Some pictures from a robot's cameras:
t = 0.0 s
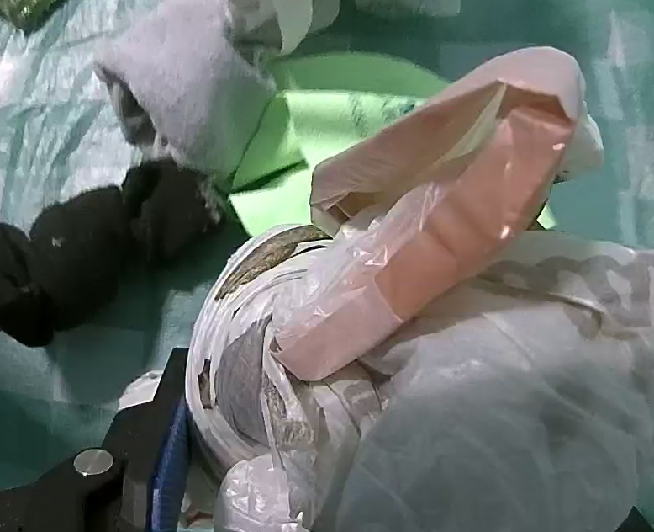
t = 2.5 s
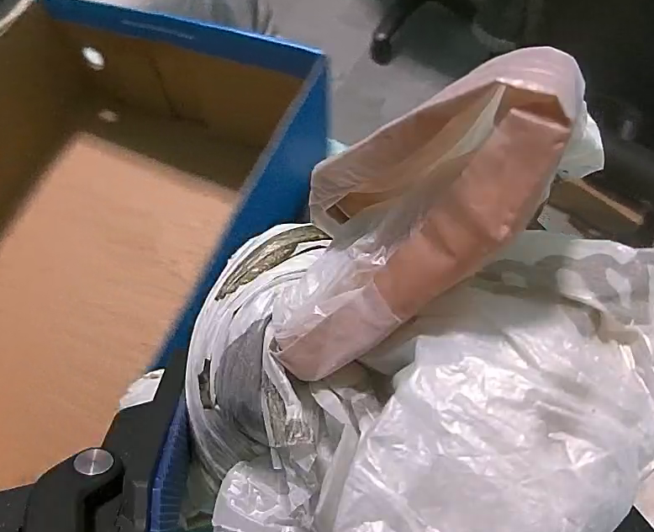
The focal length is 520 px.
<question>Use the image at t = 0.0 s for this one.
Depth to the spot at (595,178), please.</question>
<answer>183mm</answer>
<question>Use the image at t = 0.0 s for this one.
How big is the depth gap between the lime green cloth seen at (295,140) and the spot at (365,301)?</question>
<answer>88mm</answer>
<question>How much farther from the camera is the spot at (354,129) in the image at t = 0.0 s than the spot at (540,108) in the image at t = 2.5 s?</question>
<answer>93mm</answer>
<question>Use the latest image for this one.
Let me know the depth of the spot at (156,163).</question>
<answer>364mm</answer>
